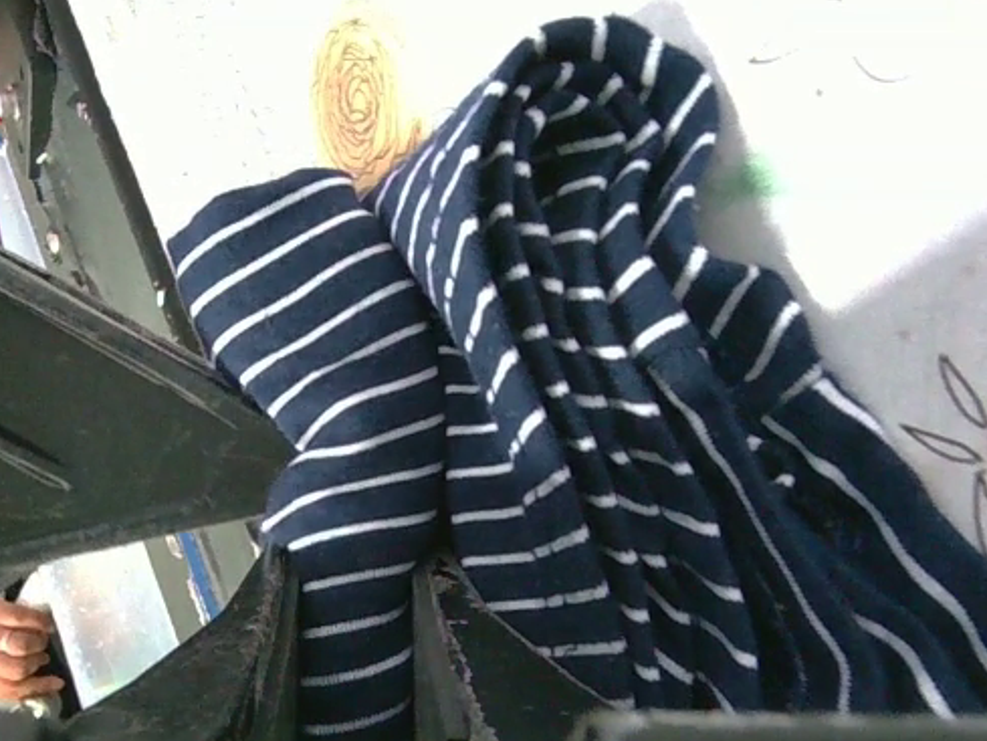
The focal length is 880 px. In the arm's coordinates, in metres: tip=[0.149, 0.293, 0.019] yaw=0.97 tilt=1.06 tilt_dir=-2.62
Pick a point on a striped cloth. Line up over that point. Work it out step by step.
Striped cloth: at (550, 394)
Where the gripper would land: (449, 521)
Gap right in the image ≈ 0.037 m
Gap up in the image ≈ 0.043 m
Image right, in the arm's axes = (cos(yaw), sin(yaw)) = (cos(0.97), sin(0.97)) = (0.565, 0.825)
Image up, in the arm's axes = (-sin(yaw), cos(yaw)) = (-0.825, 0.565)
Move = gap right × image right + gap up × image up = 0.037 × (0.565, 0.825) + 0.043 × (-0.825, 0.565) = (-0.015, 0.055) m
New position = tip + move = (0.149, 0.293) + (-0.015, 0.055) = (0.134, 0.348) m
Length of the move = √((-0.015)² + 0.055²) = 0.057 m
Lined up before moving (within 0.02 m)? 0.057 ≥ 0.02, so no
